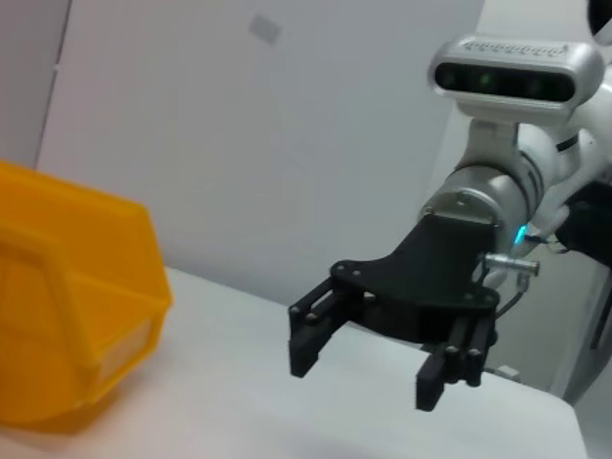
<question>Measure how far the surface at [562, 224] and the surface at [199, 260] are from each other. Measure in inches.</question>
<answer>Around 49.5 in, point to point.</answer>
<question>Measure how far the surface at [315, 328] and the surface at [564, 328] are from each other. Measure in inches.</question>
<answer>Around 88.6 in, point to point.</answer>
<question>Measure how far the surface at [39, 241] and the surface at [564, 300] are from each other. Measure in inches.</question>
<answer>Around 89.3 in, point to point.</answer>
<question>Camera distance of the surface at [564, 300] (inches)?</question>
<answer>100.0 in, roughly.</answer>
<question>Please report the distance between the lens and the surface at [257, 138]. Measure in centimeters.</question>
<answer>Maybe 89.6 cm.</answer>
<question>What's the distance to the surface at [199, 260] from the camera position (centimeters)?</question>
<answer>The depth is 92.5 cm.</answer>
